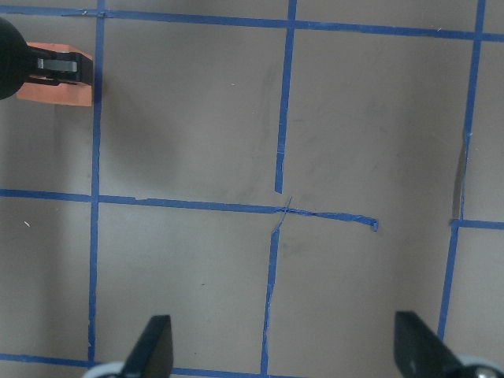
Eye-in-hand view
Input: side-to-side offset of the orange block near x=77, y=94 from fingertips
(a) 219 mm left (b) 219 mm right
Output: a
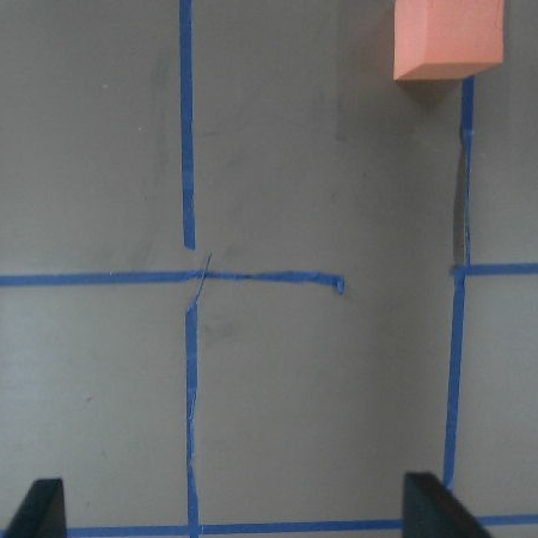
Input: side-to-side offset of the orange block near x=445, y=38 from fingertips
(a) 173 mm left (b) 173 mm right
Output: b
